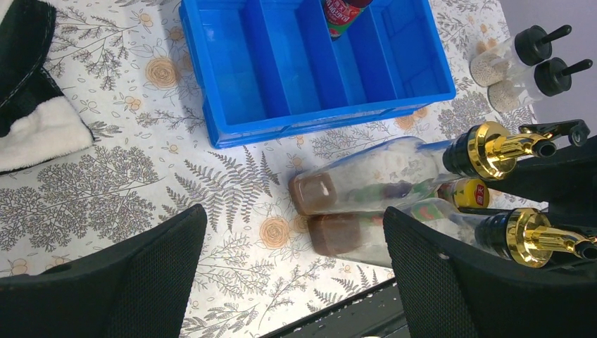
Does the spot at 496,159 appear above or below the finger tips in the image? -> Above
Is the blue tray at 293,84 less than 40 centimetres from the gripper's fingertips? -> Yes
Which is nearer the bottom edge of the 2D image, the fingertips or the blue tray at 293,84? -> The fingertips
